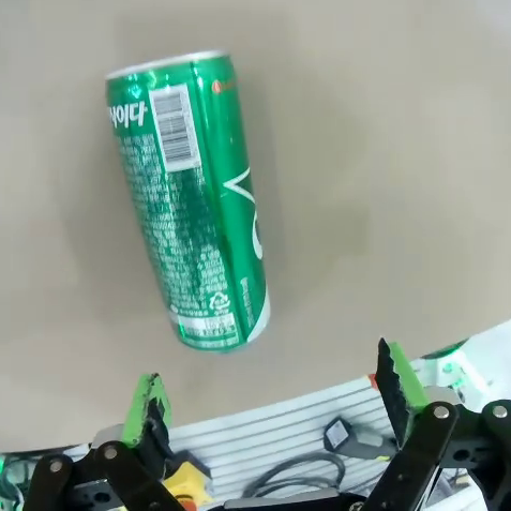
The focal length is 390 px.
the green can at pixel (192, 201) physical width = 1.9 inches
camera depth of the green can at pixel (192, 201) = 5.6 inches
